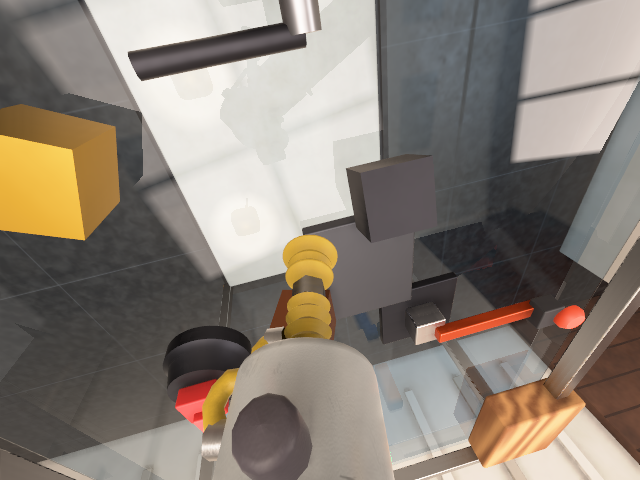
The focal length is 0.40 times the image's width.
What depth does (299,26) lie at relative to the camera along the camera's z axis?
0.110m

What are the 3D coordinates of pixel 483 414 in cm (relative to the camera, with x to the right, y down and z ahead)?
(33.3, 35.6, 55.8)

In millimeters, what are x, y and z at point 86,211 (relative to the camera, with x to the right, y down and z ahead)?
(-129, -16, 151)

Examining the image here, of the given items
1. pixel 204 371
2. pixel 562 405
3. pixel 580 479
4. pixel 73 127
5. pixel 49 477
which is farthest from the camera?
pixel 580 479

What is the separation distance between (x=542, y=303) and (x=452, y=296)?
0.285 feet

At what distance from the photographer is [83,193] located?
0.145 m

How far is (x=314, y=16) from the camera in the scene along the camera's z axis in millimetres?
110

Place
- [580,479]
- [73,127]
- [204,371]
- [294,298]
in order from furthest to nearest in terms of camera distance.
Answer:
[580,479] → [204,371] → [73,127] → [294,298]

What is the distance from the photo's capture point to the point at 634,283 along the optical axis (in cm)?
34.0

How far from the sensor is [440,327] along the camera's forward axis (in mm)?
296

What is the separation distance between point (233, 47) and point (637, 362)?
2.725 m

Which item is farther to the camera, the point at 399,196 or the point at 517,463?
the point at 517,463

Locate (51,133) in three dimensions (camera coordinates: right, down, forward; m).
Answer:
(-0.133, -0.053, 0.136)

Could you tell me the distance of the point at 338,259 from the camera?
250mm

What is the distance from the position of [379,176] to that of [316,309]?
0.382 feet

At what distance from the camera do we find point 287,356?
6.5 centimetres

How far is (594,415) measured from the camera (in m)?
1.593

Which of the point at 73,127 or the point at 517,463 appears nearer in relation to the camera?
the point at 73,127

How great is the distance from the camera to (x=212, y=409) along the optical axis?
0.076 m

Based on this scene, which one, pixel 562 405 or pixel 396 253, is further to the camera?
pixel 562 405

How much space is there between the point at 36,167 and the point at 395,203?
19.5cm

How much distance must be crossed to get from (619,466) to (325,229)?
2276 millimetres

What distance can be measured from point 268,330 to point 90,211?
137 millimetres
